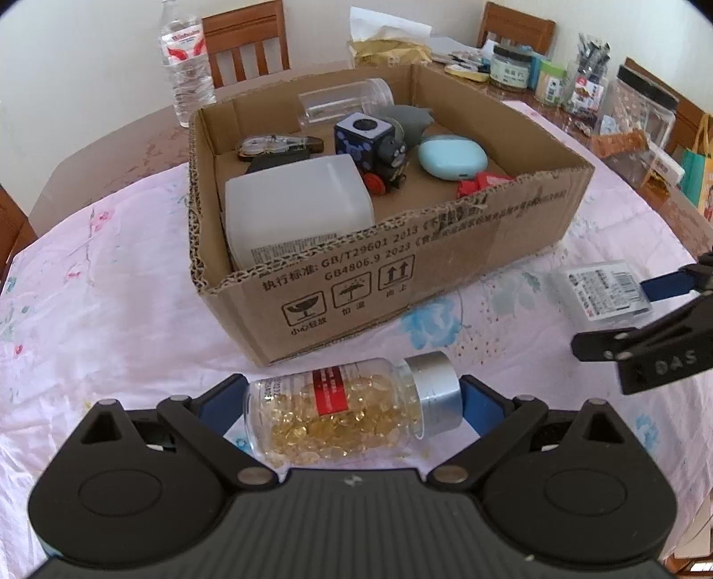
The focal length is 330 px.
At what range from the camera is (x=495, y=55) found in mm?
411

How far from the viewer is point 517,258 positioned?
0.691 ft

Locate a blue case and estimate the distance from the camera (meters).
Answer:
(452, 156), 0.234 meters

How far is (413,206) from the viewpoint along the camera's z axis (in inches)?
9.09

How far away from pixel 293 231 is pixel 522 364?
0.153 m

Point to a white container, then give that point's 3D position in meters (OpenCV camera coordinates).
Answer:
[296, 203], at (-0.032, -0.054, 0.178)

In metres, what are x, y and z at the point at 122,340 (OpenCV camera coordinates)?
(-0.160, 0.028, 0.188)

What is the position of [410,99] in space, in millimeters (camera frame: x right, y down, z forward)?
(67, -237, 337)

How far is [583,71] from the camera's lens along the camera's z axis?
0.339 meters

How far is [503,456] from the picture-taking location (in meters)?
0.064

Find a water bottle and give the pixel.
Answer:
(185, 62)

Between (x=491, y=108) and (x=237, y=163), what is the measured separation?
23.9 cm

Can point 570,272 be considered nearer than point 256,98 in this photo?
Yes

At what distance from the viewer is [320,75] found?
0.912 feet

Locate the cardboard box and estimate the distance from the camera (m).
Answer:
(401,276), 0.165 m

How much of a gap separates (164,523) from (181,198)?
0.302 meters

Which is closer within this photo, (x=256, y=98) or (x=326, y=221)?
(x=326, y=221)

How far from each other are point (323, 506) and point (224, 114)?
0.329 m

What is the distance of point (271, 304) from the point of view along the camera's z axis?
0.138 meters

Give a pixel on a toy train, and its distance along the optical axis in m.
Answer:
[379, 148], 0.207 m

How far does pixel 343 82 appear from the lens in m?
0.290

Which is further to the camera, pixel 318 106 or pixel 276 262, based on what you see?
pixel 318 106
